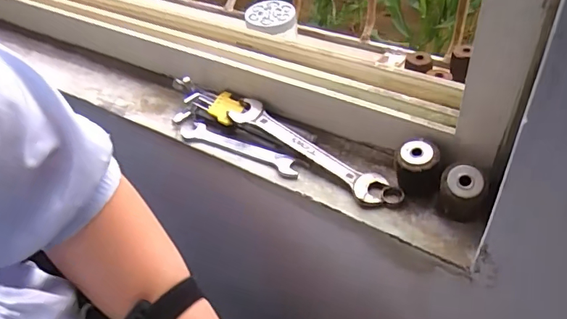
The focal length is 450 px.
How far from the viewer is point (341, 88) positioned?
1.543ft

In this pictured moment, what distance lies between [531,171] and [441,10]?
1.888m

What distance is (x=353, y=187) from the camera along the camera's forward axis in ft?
1.416

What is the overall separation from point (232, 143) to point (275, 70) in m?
0.094

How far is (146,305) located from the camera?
1.169ft

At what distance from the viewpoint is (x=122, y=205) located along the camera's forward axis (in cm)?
37.7

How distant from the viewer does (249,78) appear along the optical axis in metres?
0.514

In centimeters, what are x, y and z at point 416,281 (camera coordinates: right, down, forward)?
(13.7, 12.5, 46.2)

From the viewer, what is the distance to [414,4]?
170.9cm

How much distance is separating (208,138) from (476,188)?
0.941ft

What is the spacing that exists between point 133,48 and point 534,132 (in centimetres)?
49.6

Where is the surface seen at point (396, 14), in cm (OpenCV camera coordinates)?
(48.0, -61.8, 189.6)

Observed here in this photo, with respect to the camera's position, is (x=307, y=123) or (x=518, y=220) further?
(x=307, y=123)

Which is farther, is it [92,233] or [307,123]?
[307,123]

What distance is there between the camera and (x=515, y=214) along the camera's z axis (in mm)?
414

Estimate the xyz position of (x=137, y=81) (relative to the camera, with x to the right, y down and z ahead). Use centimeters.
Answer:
(-19.5, -10.5, 61.9)

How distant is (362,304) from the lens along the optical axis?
51.2 cm

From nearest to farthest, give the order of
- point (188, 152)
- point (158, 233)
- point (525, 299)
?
point (158, 233) → point (525, 299) → point (188, 152)

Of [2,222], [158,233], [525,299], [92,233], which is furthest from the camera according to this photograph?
[525,299]

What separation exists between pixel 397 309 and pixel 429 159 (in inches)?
7.43

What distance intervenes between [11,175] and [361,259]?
326 millimetres

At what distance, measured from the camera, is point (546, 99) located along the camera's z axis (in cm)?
33.6

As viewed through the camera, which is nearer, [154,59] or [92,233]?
[92,233]
